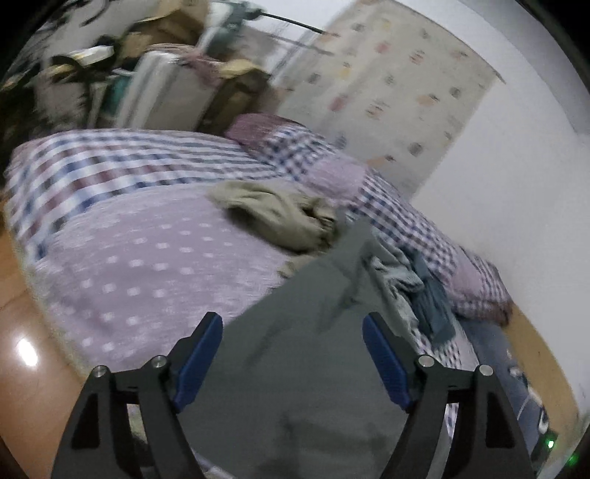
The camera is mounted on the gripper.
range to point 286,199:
394 millimeters.
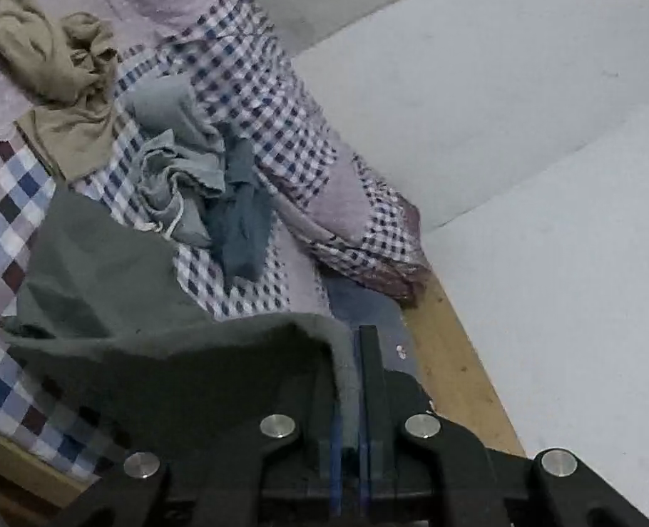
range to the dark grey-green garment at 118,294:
457 millimeters.
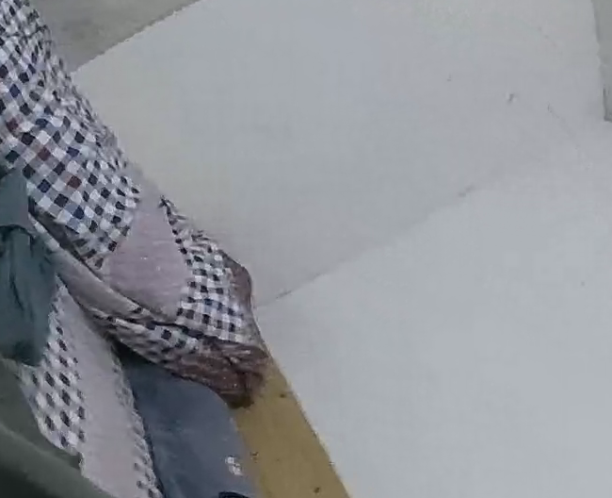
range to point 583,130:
2473 millimeters.
